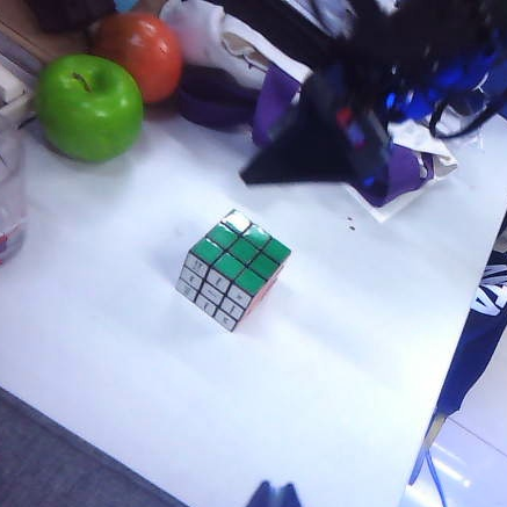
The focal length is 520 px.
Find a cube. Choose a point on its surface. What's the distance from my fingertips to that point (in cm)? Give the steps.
Where the fingertips would meet: at (276, 490), depth ≈ 9.5 cm
Cube: at (231, 269), depth ≈ 37.8 cm
Forward = object depth - fingertip depth = 37.8 - 9.5 = 28.3 cm
Right of the fingertips ≈ -6.0 cm
Down from the fingertips ≈ -4.5 cm
Straight-line distance = √(forward² + right² + down²) = √(28.3² + (-6.0)² + (-4.5)²) = 29.3 cm
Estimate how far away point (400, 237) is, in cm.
55.1
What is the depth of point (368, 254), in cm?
51.9
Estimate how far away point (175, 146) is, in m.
0.492
